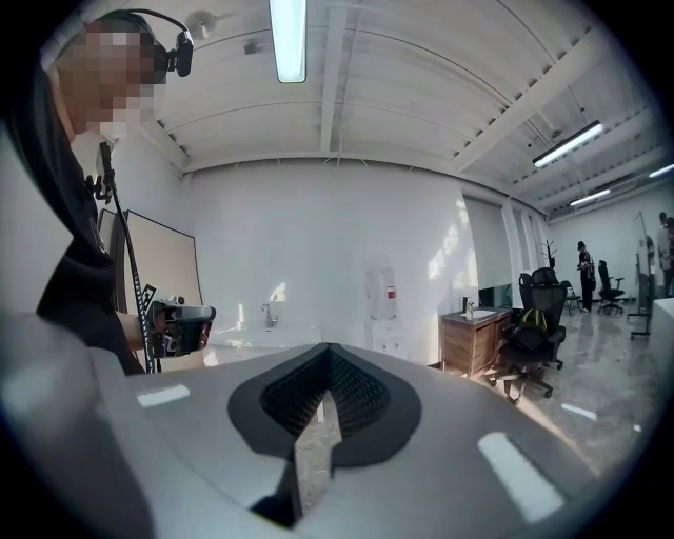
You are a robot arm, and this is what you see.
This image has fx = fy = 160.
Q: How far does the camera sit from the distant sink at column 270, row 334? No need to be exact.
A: 4 ft
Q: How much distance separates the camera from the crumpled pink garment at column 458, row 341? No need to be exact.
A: crumpled pink garment not found
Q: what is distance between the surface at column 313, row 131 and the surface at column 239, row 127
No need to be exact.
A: 3 ft
